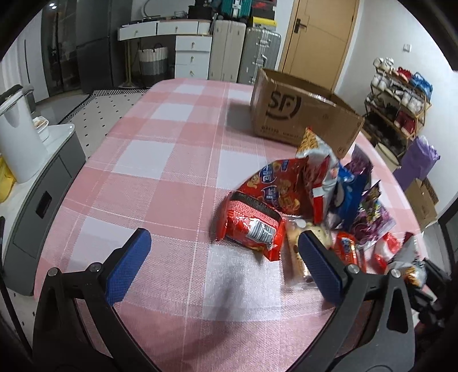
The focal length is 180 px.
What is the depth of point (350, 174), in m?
0.187
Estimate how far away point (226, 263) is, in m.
0.179
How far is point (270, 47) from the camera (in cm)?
158.8
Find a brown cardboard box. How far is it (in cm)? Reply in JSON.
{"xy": [286, 105], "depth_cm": 30.1}
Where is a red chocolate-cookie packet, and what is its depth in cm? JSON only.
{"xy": [247, 220], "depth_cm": 18.0}
